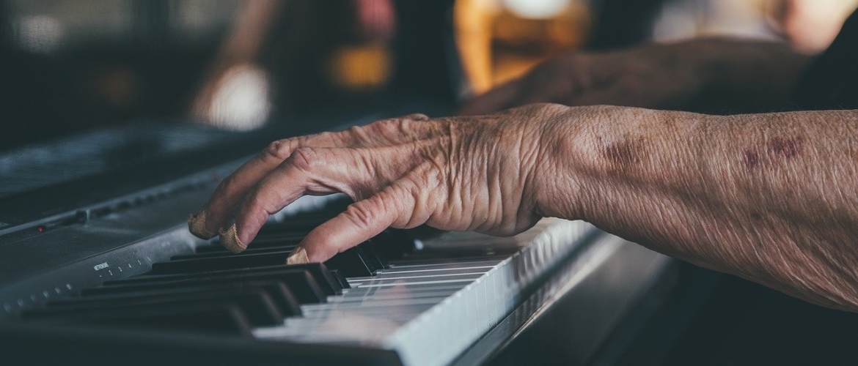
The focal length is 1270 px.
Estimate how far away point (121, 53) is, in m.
0.580
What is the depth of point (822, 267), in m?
0.500
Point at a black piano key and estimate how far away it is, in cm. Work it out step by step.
Pixel: (232, 296)
Edges: (24, 315), (273, 304)
Span in pixels = sqrt((273 - 24)^2 + (315 - 304)^2) = 249 px
Real span: about 8.5 cm
Distance from the camera = focal length * real span / span in pixels = 1270 * 8.5 / 249 = 43.4 cm
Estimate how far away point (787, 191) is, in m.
0.489
